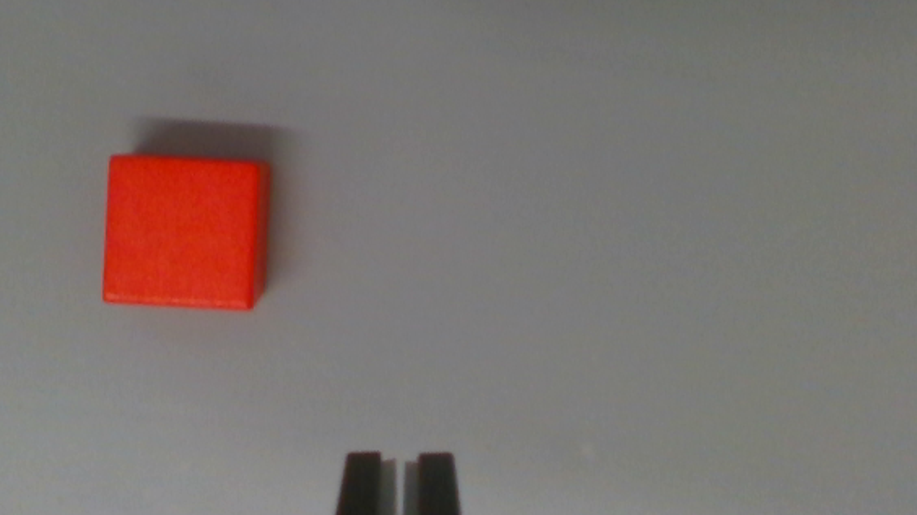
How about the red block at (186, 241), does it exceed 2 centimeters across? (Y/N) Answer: Y
